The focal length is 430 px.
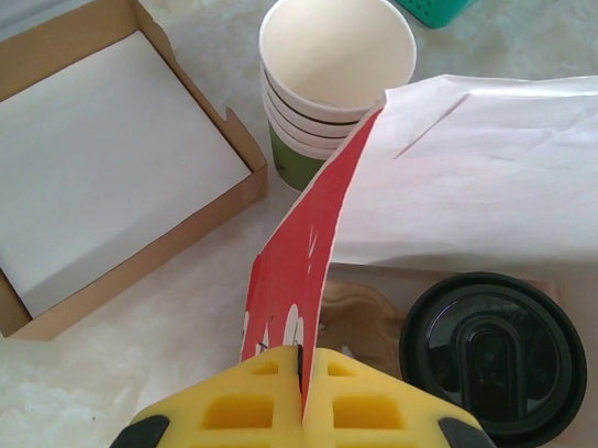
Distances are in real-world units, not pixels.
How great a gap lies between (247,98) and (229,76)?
30 millimetres

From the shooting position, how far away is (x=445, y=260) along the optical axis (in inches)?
10.57

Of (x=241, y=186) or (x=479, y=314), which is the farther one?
(x=241, y=186)

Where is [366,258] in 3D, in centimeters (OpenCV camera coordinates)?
(4.2, 2.1, 26.8)

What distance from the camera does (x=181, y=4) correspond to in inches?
16.91

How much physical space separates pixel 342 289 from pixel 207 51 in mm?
266

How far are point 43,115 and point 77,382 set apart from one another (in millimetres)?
223

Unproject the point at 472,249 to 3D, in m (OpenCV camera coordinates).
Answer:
(0.097, 0.014, 0.242)

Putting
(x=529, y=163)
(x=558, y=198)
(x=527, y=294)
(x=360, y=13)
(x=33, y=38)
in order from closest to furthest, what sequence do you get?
(x=529, y=163) → (x=558, y=198) → (x=527, y=294) → (x=360, y=13) → (x=33, y=38)

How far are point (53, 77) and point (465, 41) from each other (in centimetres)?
40.1

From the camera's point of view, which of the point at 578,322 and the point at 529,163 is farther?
the point at 578,322

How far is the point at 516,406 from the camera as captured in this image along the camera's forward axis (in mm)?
204

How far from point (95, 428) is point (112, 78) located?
28.8 centimetres

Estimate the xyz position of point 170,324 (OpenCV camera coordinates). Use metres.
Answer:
(-0.098, 0.077, 0.334)

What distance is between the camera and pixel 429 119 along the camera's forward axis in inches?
4.02

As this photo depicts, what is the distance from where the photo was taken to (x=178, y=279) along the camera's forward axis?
1.131ft

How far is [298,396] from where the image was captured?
0.234 feet

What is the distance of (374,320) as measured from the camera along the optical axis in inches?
12.24

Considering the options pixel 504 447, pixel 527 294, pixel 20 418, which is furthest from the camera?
pixel 20 418

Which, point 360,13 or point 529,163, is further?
point 360,13

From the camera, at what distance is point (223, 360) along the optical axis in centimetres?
32.9

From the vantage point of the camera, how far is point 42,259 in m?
0.33

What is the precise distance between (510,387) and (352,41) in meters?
0.22
